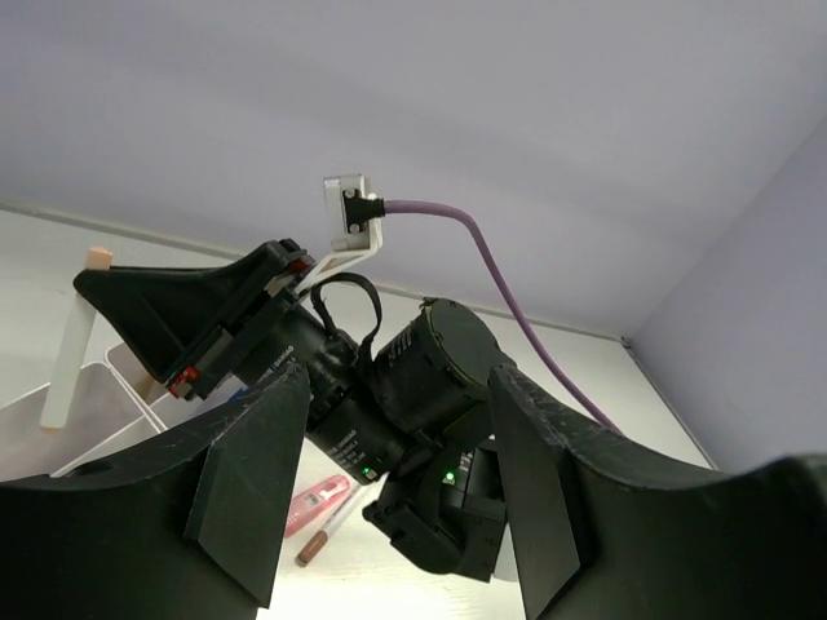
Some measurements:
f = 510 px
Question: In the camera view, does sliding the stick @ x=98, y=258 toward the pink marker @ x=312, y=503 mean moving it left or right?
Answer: right

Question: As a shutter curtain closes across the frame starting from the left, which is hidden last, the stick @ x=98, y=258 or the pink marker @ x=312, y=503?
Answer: the pink marker

